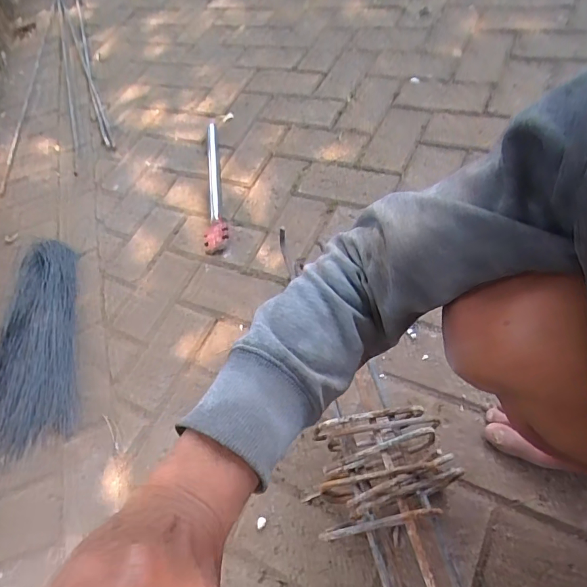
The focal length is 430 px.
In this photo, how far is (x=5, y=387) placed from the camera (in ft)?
2.539

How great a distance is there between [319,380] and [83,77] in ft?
4.062

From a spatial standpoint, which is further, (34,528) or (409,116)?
(409,116)

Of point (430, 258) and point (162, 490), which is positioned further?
point (430, 258)

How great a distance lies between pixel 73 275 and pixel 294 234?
0.465 metres

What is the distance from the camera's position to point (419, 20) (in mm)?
1197

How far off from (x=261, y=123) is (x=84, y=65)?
0.560 m

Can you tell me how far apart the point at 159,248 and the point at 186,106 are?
44.8 cm

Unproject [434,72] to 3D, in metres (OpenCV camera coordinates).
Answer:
(0.338, -0.528, 1.025)

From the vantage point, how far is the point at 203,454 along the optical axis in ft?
0.862

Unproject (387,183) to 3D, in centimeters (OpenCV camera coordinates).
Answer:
(19.4, -22.6, 88.1)

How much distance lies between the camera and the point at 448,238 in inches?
10.44

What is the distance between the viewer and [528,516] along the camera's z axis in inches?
20.96

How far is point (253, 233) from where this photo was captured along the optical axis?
0.870m

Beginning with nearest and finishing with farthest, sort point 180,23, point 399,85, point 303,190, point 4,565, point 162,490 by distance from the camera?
1. point 162,490
2. point 4,565
3. point 303,190
4. point 399,85
5. point 180,23

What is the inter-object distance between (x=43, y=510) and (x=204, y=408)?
57.4cm

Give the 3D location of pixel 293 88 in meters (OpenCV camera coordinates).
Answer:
(0.001, -0.539, 1.130)

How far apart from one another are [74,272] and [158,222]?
19.9cm

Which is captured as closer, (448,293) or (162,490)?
(162,490)

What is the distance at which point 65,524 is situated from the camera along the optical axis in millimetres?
649

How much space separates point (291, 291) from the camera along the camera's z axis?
33.9 cm

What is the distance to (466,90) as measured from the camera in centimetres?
95.9

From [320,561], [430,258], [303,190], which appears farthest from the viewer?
[303,190]
